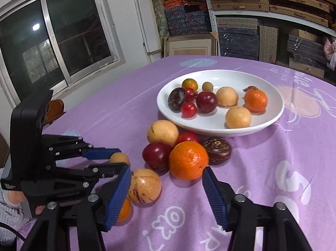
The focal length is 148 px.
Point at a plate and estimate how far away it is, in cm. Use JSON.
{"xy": [273, 116], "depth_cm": 18.7}
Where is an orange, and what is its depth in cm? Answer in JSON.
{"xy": [189, 160], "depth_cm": 15.8}
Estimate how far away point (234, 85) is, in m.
0.329
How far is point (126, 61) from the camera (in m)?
1.362
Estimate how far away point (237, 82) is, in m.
0.328
